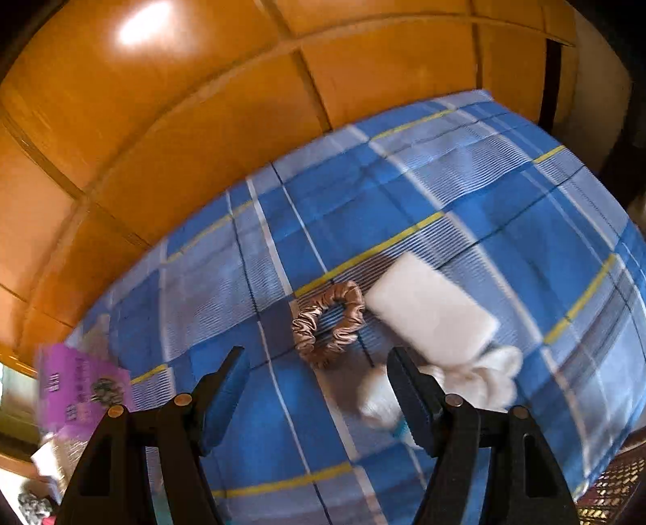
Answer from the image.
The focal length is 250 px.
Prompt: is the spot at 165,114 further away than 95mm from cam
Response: yes

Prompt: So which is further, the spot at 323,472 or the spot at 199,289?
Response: the spot at 199,289

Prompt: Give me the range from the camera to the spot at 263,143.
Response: 334mm

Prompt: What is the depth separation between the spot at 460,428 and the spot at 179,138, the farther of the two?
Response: 219mm

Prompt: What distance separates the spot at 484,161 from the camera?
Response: 229mm

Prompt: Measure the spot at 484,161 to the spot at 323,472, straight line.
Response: 346mm

